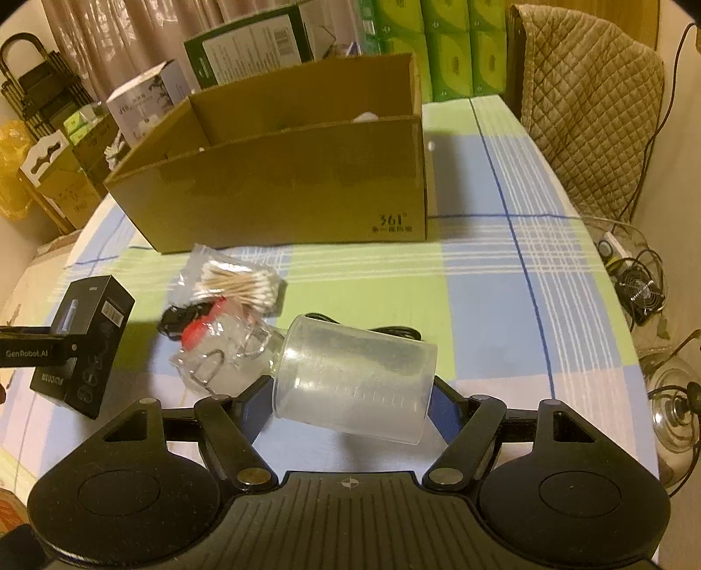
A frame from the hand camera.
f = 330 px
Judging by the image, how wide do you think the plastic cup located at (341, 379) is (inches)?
1.7 inches
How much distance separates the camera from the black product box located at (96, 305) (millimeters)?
229 millimeters
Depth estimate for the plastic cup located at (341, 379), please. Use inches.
5.0 inches
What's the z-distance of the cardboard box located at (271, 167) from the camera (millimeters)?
246 millimeters
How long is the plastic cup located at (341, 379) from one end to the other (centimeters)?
6.3 centimeters
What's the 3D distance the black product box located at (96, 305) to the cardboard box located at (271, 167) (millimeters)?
199 millimeters
